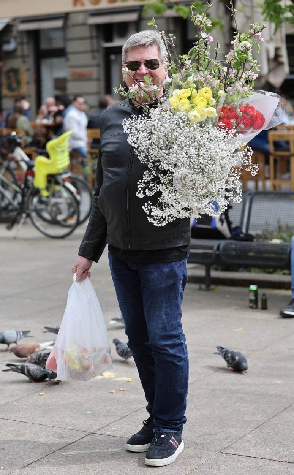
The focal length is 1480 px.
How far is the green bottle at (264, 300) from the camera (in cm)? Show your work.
Opposite edges: (264, 292), (264, 310)
Physical size ≈ 15.5 cm
Size in pixels = 310 - 292 = 18 px
Depth = focal length × physical size / size in pixels = 1480 × 15.5 / 18 = 1274.4 cm
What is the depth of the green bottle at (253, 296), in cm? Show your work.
Opposite edges: (253, 284), (253, 309)
Physical size ≈ 21.5 cm
Size in pixels = 309 - 284 = 25 px
Depth = focal length × physical size / size in pixels = 1480 × 21.5 / 25 = 1272.8 cm
